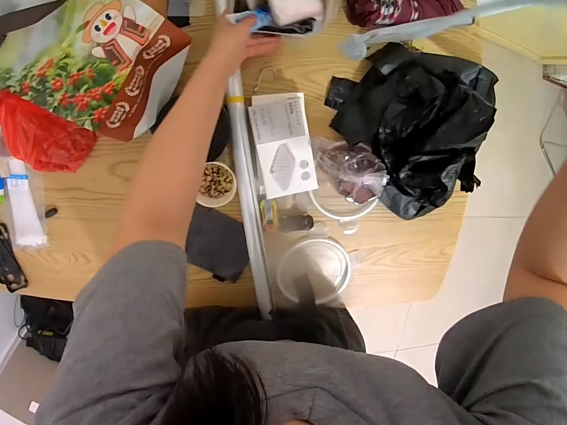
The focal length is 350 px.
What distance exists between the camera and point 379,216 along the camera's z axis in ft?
2.16

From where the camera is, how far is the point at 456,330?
33.9 cm

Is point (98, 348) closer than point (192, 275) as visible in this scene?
Yes

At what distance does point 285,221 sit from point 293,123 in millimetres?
186

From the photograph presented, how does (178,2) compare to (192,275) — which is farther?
(192,275)

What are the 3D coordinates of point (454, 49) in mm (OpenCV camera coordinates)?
(355, -334, 590)

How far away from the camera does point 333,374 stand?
10.61 inches

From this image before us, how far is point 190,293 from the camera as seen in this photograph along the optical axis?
0.65 meters

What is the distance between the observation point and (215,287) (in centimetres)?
66.1

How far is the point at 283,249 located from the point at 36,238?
51.7 centimetres

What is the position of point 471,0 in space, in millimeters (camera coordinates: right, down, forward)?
(407, -453, 555)

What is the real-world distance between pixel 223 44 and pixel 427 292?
0.71 metres

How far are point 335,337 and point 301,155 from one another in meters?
0.31

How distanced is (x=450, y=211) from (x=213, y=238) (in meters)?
0.50

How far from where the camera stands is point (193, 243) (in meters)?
0.66

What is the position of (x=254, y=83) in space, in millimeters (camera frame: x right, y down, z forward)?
(-51, -221, 563)

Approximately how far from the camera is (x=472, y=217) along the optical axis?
1.74 m

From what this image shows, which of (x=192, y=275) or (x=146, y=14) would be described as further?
(x=192, y=275)

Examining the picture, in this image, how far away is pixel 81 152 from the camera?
545mm

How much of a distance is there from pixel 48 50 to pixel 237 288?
21.19 inches

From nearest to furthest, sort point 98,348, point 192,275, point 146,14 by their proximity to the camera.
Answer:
point 98,348 → point 146,14 → point 192,275

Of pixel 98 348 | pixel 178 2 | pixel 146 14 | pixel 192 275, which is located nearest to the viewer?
pixel 98 348

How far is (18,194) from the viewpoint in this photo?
0.55 metres
